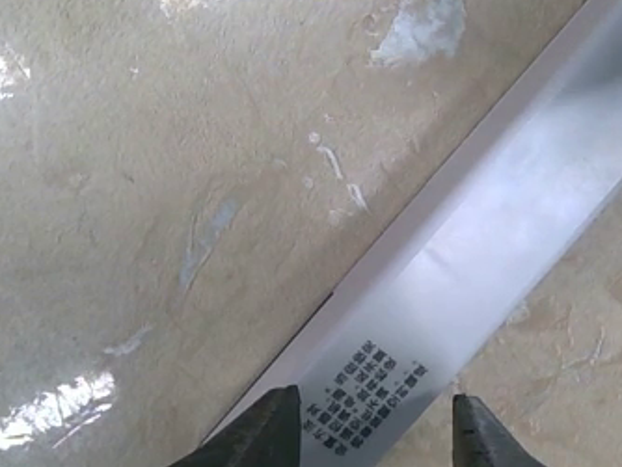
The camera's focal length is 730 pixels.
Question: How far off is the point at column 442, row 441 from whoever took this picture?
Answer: Maybe 183 mm.

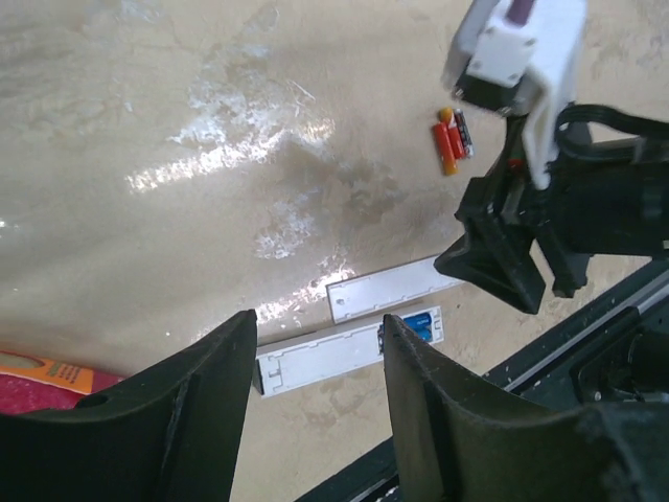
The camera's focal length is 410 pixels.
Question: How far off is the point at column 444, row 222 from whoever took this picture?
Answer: Maybe 347 mm.

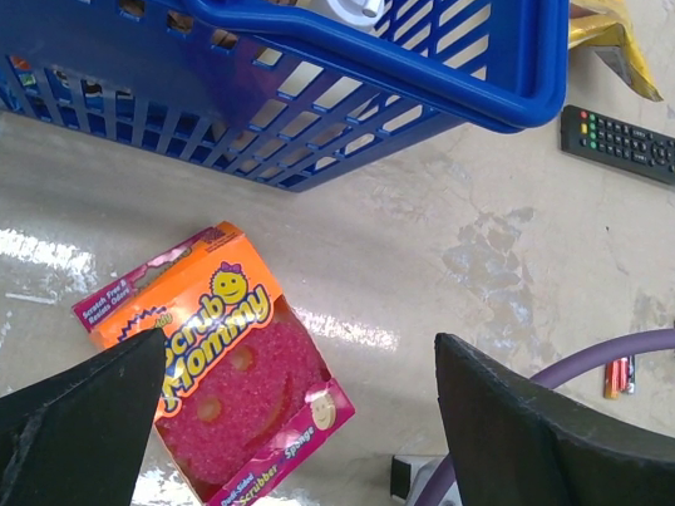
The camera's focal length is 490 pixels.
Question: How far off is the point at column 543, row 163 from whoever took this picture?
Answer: Maybe 471 mm.

